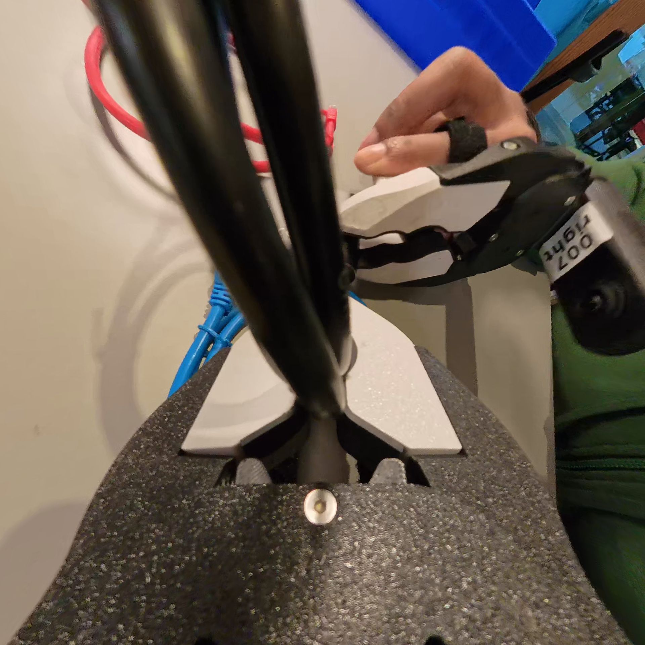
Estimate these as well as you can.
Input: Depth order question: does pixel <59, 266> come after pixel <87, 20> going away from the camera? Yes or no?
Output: No.
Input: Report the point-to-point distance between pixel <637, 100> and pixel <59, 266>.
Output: 480.0 cm.
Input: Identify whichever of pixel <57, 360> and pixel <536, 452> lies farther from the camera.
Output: Pixel <536, 452>.
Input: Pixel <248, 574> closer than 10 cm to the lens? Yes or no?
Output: Yes.
